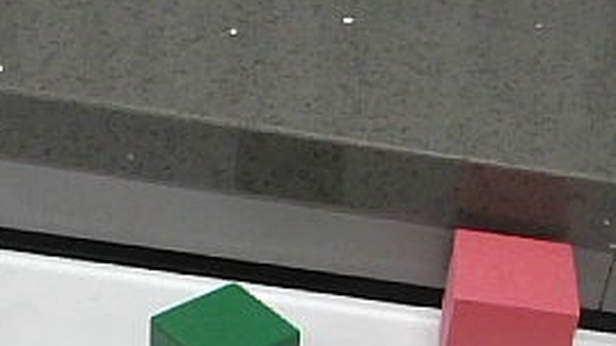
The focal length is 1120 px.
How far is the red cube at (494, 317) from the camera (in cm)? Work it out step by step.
Actual size: about 6.0 cm
Opposite edges: (445, 311), (574, 329)
Apparent size = sqrt((574 - 445)^2 + (329 - 311)^2) = 130 px
Depth = focal length * actual size / apparent size = 1120 * 6.0 / 130 = 51.7 cm
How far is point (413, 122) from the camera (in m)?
0.57
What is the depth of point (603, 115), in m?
0.61
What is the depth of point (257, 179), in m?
0.57
